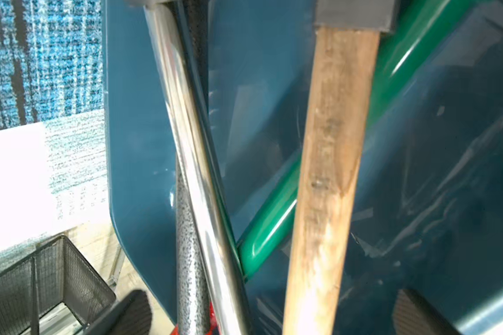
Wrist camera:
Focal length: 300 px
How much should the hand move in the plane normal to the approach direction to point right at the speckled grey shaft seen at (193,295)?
left 5.4 centimeters, then down 8.6 centimeters
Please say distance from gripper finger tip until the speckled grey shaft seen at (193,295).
about 12.4 centimeters
